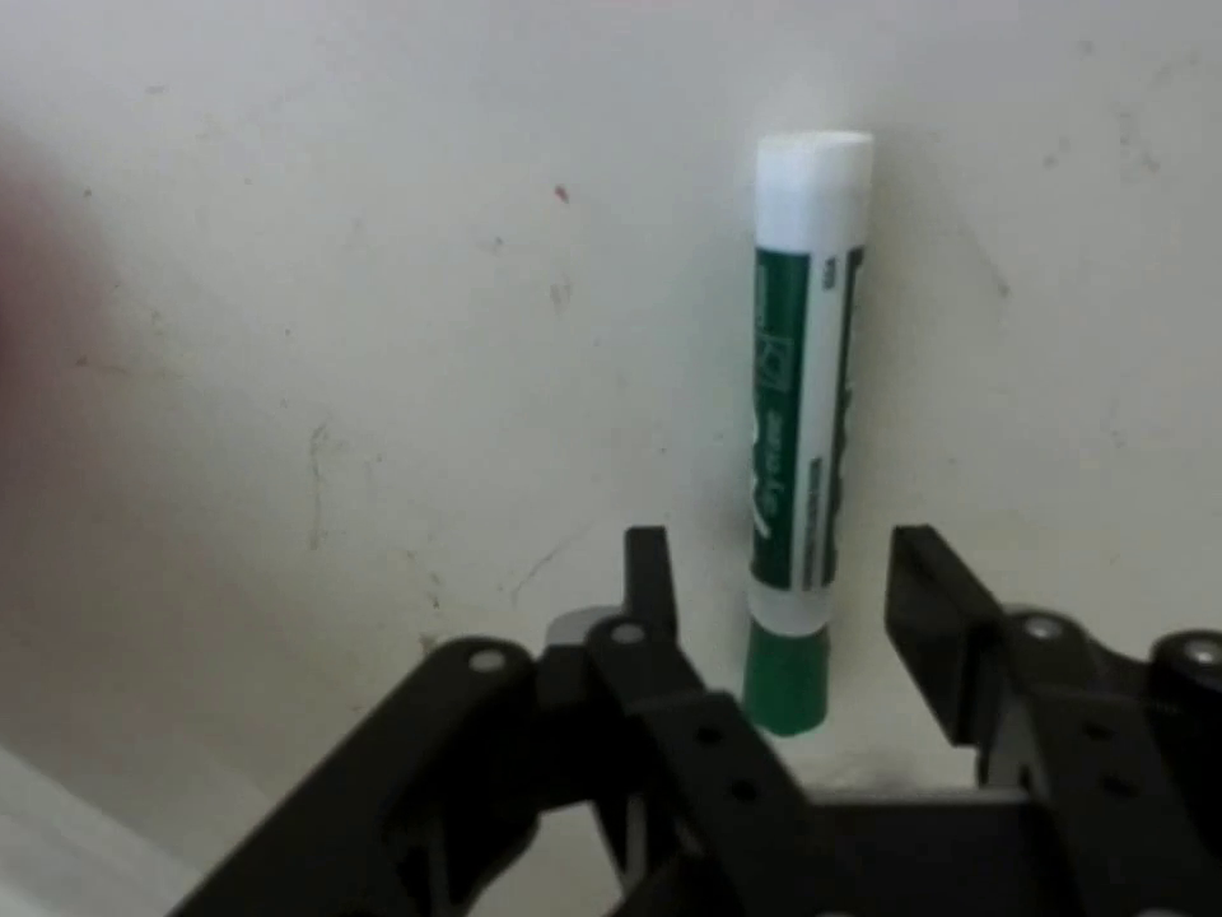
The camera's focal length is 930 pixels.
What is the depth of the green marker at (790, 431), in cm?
17.0
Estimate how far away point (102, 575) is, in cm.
18.9
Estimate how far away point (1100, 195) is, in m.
0.162
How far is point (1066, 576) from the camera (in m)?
0.197
